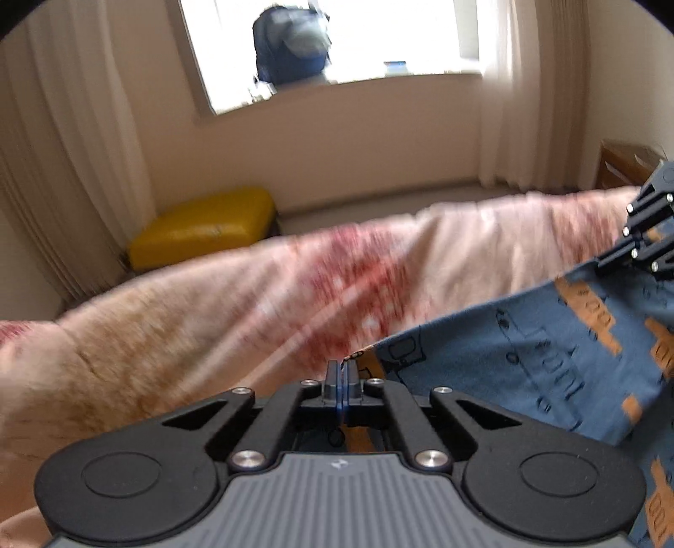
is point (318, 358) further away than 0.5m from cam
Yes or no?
No.

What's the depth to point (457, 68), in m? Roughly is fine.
Approximately 1.14m.

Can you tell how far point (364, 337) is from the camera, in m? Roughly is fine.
Approximately 0.24m.

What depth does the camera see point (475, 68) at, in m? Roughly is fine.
Approximately 1.12m.

